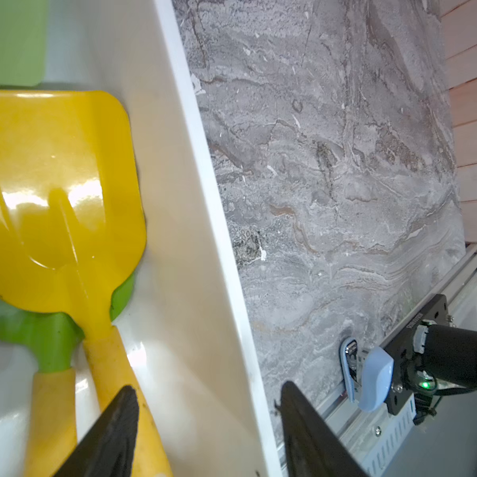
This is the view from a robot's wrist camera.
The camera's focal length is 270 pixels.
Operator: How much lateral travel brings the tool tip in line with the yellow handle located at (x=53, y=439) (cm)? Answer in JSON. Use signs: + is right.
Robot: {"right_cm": -6.5}
